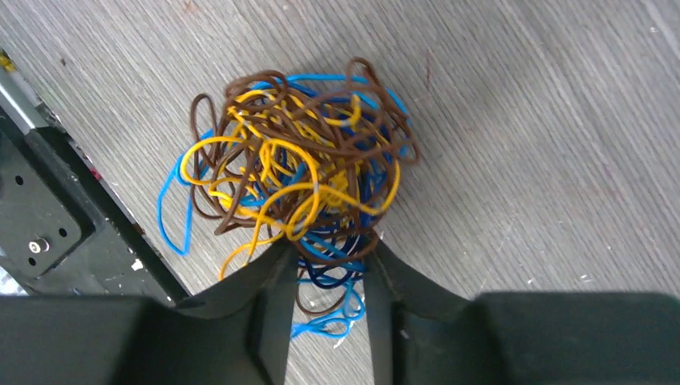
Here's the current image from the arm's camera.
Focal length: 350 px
the point at <642, 111> camera distance (inches)	5
the point at <185, 18> camera distance (inches)	7
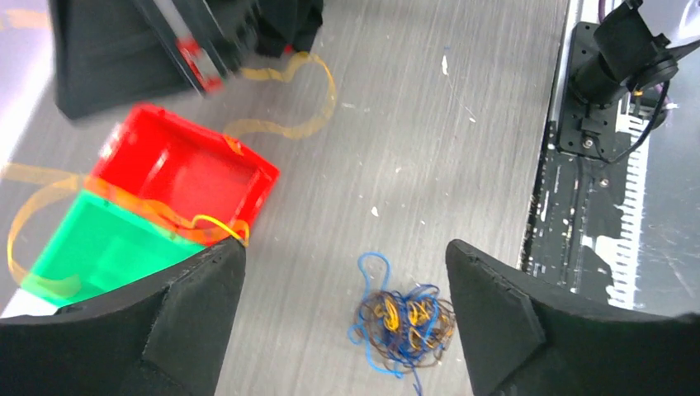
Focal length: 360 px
the point at <191, 166> camera distance (inches)	19
the point at <210, 157> camera distance (inches)	19
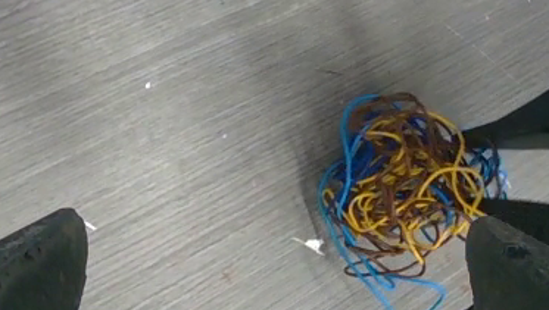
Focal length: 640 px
the point at <542, 168> camera distance (inches)	16
the point at <175, 153> camera distance (inches)	12
